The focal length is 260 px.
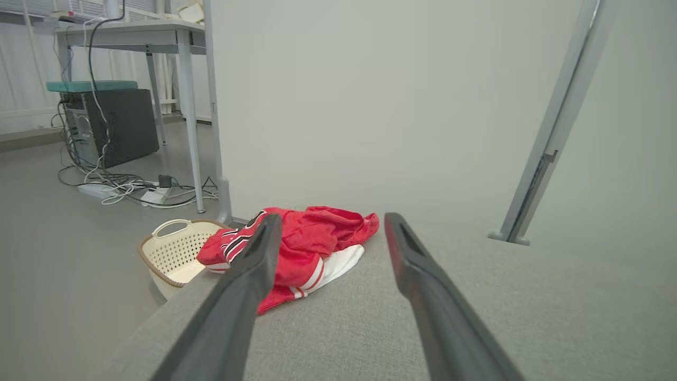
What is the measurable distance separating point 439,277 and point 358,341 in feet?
0.710

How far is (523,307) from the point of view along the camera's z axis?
0.305m

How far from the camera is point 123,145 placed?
5.732ft

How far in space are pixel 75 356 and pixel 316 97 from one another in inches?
36.18

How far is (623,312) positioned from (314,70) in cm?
81.6

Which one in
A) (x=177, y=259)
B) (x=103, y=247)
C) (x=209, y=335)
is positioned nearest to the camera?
(x=209, y=335)

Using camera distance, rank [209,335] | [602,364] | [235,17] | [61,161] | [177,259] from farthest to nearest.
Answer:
[61,161]
[177,259]
[235,17]
[602,364]
[209,335]

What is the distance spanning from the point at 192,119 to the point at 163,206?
1.648 ft

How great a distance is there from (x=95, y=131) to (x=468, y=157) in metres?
2.034

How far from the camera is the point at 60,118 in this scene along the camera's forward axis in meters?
1.499

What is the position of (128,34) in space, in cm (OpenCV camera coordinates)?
(-89.2, -71.9, 104.7)

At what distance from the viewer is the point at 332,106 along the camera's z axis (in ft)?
2.559

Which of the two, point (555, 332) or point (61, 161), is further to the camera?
point (61, 161)

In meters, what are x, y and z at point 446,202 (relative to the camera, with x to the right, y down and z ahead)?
(0.332, -0.002, 0.797)

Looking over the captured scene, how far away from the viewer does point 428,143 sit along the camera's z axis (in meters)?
0.746

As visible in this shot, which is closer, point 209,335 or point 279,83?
point 209,335

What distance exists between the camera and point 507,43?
23.90 inches

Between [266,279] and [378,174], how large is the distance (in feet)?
2.500

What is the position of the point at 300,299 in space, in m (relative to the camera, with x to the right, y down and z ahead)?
(-0.045, 0.112, 0.301)

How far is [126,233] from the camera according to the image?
105.4cm

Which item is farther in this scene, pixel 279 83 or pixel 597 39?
pixel 279 83

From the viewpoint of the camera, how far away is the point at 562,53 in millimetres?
585

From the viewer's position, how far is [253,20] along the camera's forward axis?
0.745 metres
